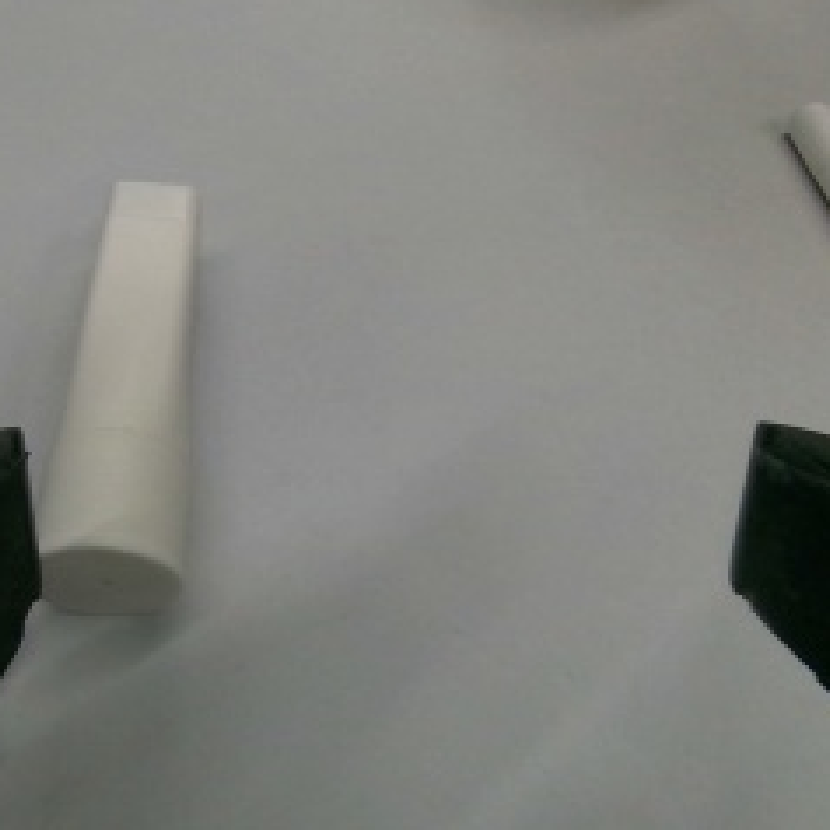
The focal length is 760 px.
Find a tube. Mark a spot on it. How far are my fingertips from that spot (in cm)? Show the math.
Where the fingertips would meet: at (370, 460), depth: about 11.4 cm
Tube: at (124, 400), depth: about 12.9 cm
Forward = object depth - fingertip depth = 12.9 - 11.4 = 1.5 cm
Right of the fingertips: about -4.0 cm
Down from the fingertips: about -0.9 cm
Total distance = sqrt(forward^2 + right^2 + down^2) = sqrt(1.5^2 + (-4.0)^2 + (-0.9)^2) = 4.4 cm
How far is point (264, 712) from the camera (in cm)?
12.3
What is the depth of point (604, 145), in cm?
22.8
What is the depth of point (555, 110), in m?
0.238
